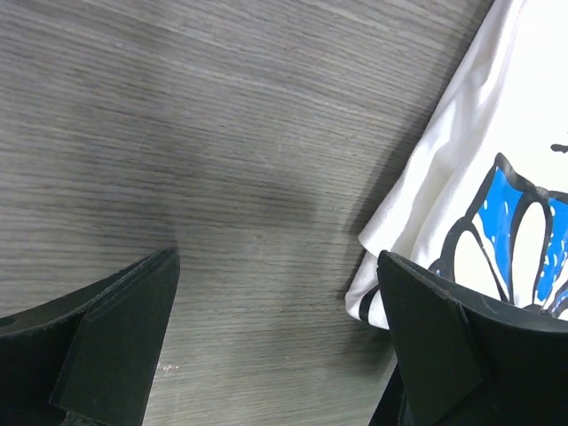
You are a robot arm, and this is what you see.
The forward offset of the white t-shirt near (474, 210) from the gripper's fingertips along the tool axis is 1.0in.
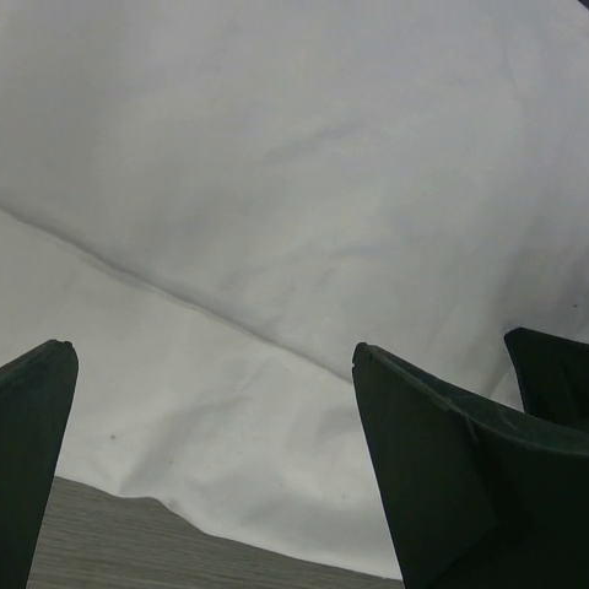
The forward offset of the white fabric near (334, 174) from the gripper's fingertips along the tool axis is 5.5in.
